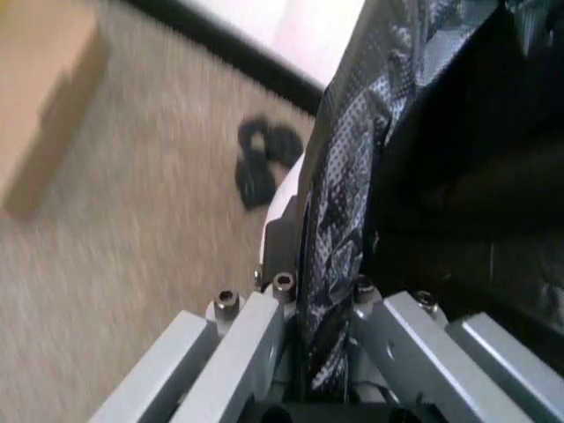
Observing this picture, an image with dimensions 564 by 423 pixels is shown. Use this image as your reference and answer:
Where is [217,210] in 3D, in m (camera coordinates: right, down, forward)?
(-0.083, -0.003, 0.379)

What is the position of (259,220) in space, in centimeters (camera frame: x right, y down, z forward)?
(-2.8, 0.8, 40.1)

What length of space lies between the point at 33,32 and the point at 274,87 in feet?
0.967

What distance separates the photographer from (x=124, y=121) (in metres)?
0.355

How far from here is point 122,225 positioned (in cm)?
32.7

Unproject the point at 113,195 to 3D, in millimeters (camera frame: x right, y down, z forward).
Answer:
(-195, -16, 331)

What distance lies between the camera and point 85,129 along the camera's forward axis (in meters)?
0.335

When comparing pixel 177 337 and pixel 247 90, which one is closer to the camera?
pixel 177 337

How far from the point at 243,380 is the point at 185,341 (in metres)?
0.020

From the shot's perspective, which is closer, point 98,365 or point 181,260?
point 98,365

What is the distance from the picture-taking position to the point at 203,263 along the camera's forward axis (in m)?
0.355

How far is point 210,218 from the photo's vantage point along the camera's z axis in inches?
14.63

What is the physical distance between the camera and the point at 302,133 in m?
0.470

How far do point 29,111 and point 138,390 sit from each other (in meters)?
0.310

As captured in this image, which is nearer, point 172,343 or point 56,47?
point 172,343

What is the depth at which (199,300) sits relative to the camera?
342 millimetres

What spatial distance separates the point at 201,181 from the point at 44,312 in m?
0.194

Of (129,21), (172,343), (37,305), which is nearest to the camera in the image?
(172,343)

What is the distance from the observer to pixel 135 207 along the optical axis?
1.108ft

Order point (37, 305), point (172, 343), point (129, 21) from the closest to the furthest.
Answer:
1. point (172, 343)
2. point (37, 305)
3. point (129, 21)

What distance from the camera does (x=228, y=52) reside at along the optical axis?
42.2 cm

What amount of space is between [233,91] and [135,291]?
9.92 inches

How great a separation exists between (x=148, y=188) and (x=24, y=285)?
13.9 centimetres
